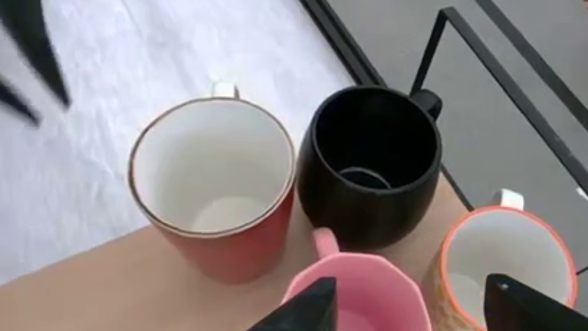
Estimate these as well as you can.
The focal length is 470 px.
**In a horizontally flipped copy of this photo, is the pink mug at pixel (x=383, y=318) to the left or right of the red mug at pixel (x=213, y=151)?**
left

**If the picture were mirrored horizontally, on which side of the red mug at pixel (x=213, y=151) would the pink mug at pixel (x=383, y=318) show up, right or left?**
left

